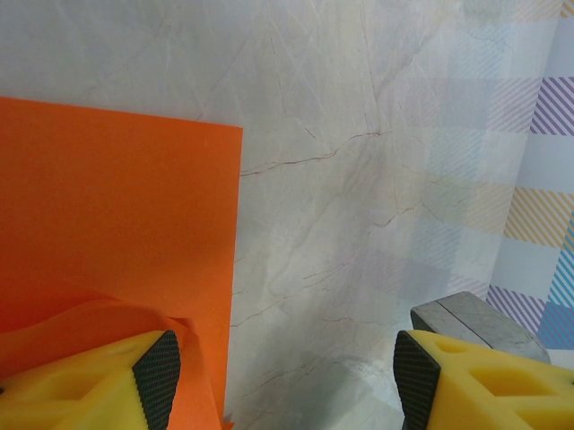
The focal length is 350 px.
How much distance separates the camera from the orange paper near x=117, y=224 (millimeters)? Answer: About 78 mm.
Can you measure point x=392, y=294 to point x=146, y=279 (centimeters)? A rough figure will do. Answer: About 18 cm.
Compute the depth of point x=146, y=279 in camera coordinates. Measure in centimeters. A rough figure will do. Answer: About 9 cm.
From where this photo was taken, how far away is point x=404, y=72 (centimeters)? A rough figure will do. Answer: About 17 cm.
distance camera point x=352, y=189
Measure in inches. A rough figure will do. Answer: About 6 in.
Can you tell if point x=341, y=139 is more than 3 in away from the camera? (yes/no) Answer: Yes.
